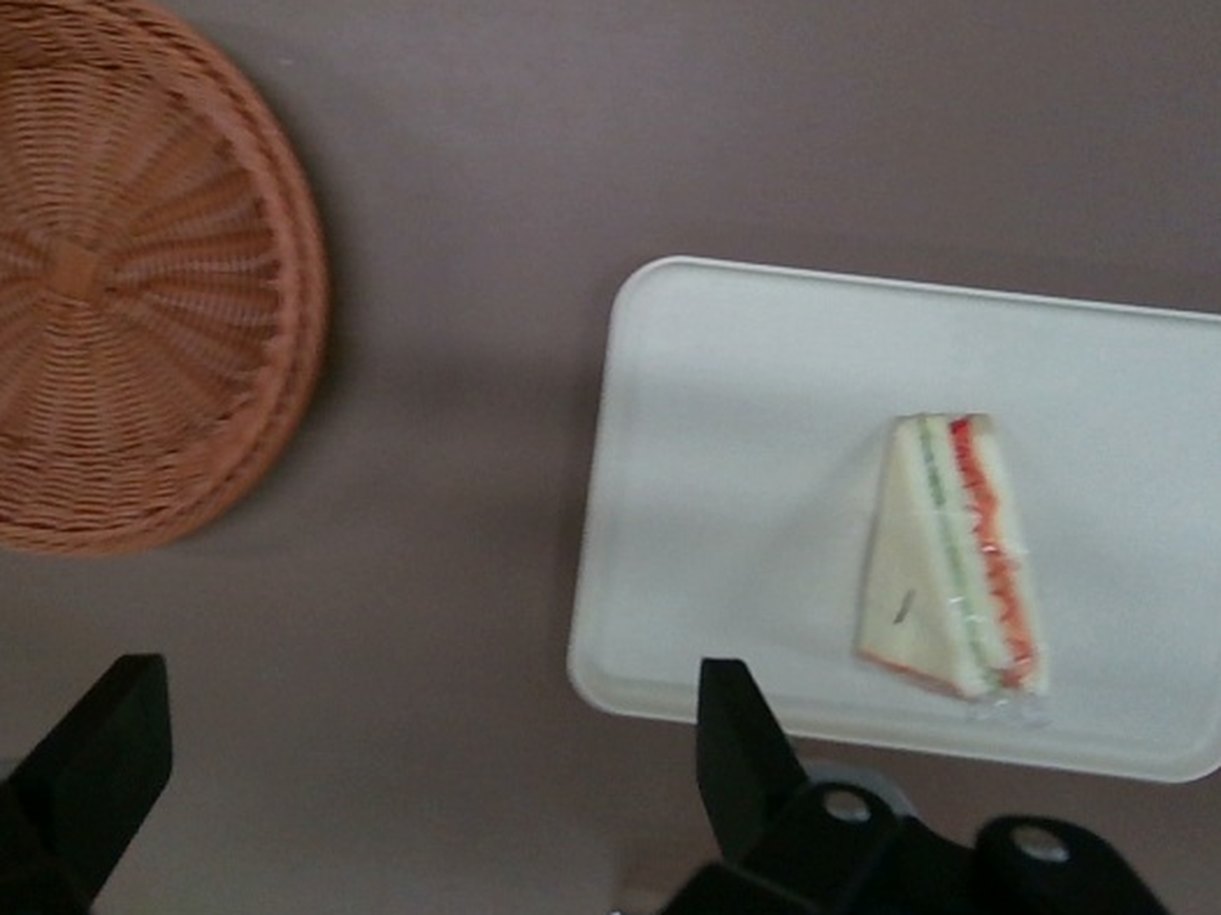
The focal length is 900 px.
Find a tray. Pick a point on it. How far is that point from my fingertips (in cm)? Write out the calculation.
Where the fingertips would meet: at (441, 667), depth ≈ 16.3 cm
Tray: at (734, 486), depth ≈ 50.0 cm
Ahead = object depth - fingertip depth = 50.0 - 16.3 = 33.7 cm
Right of the fingertips ≈ 13.8 cm
Down from the fingertips ≈ 0.7 cm
Distance = √(ahead² + right² + down²) = √(33.7² + 13.8² + 0.7²) = 36.4 cm
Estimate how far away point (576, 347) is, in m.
0.49
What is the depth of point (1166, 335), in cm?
46.9
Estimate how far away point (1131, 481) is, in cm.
48.6
